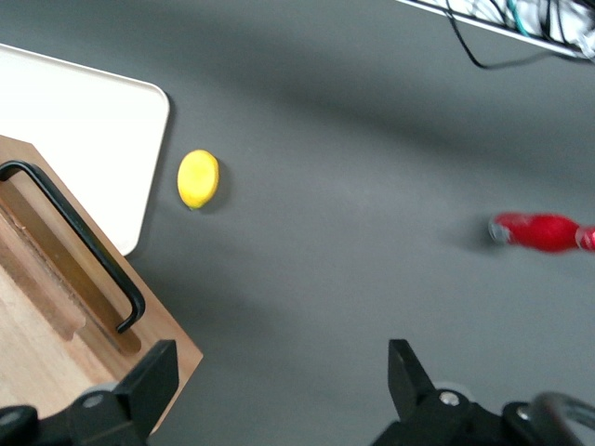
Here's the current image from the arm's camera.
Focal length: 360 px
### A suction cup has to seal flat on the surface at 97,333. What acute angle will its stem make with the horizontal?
8 degrees

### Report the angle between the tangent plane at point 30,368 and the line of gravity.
77 degrees

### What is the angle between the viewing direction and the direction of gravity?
3 degrees

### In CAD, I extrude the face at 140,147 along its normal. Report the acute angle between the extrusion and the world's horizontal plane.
90 degrees

